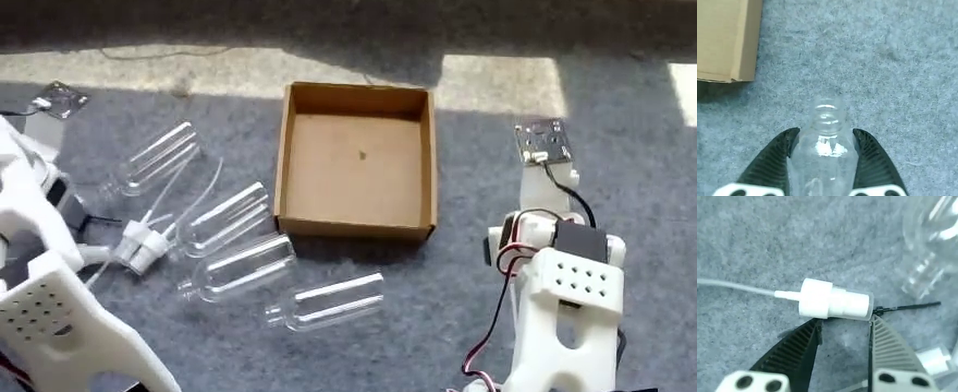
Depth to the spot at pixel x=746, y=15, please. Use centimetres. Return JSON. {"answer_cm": 12.7}
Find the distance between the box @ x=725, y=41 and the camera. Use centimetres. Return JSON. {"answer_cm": 16.4}
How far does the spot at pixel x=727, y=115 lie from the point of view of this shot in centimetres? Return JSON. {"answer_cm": 17.1}
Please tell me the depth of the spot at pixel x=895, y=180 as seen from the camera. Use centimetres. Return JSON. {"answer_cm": 7.9}
